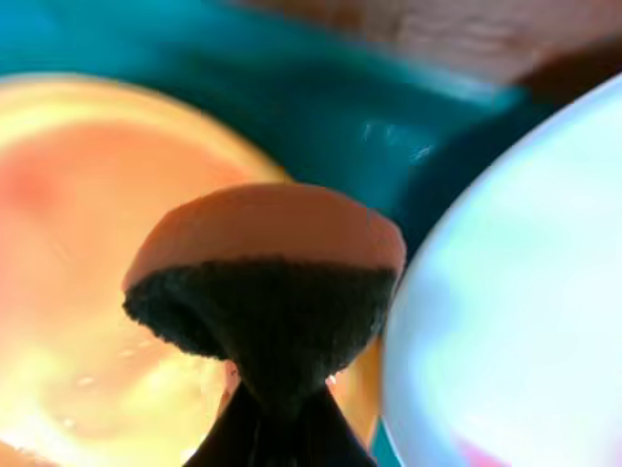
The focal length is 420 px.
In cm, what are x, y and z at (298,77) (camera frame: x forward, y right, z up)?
(11.7, -0.4, 4.4)

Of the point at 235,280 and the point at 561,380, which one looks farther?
the point at 561,380

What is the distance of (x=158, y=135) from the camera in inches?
4.86

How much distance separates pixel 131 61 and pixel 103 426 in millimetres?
135

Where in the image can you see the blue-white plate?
[570, 260]

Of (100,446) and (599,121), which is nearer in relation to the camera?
(599,121)

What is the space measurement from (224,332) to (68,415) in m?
0.134

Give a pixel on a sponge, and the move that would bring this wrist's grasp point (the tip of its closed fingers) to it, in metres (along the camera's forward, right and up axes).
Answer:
[263,280], offset (-0.028, 0.000, 0.027)

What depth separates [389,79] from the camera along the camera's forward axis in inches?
4.58

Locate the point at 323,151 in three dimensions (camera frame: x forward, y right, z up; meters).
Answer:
(0.123, 0.003, 0.024)

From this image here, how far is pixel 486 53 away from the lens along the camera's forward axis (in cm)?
11.5

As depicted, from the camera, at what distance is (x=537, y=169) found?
11.5 cm

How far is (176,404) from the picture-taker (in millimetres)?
152

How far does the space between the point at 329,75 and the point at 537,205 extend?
0.219 feet

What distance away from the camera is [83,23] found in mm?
115

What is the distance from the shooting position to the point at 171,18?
0.112m

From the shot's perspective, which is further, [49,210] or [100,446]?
[100,446]

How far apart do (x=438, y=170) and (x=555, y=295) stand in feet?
0.162

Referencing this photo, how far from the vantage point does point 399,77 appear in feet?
0.380
